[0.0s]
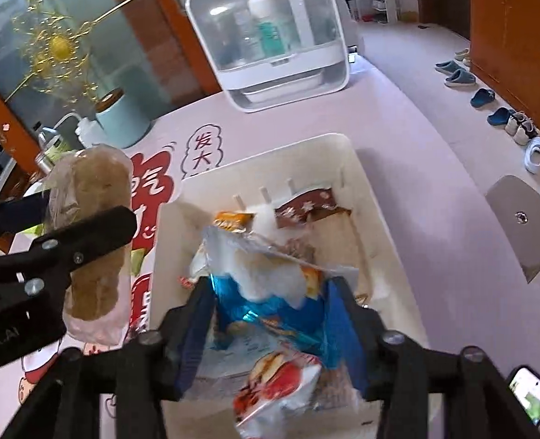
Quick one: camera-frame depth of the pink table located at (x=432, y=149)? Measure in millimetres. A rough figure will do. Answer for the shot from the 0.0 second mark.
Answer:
369 mm
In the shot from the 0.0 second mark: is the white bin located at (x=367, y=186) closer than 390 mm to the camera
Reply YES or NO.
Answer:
YES
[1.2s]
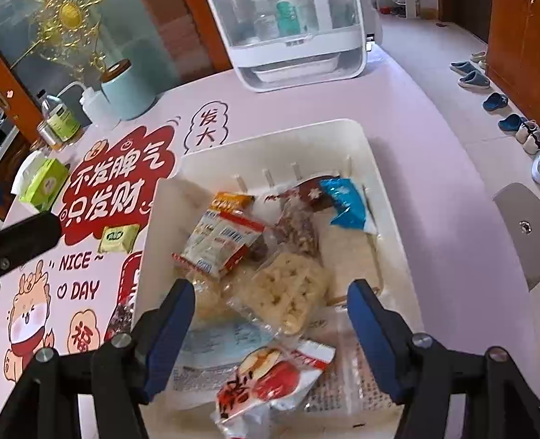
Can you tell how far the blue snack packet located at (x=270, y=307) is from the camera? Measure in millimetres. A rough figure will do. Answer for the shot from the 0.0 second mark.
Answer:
115 mm
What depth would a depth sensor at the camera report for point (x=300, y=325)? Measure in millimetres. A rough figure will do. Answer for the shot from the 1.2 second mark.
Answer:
220 mm
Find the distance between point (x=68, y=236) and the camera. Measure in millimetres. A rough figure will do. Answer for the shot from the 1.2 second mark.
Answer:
456 mm
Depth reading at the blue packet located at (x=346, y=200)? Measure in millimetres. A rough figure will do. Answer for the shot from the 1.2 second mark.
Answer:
293 mm
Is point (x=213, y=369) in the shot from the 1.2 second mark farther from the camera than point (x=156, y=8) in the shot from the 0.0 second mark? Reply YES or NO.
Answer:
NO
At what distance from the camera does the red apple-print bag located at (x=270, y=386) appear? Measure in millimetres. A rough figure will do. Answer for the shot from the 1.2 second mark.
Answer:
169 mm
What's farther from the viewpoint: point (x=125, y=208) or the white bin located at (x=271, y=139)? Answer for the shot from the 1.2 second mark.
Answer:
point (x=125, y=208)
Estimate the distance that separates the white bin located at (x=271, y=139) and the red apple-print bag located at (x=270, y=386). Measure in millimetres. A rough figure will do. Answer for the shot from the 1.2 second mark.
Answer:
254 mm
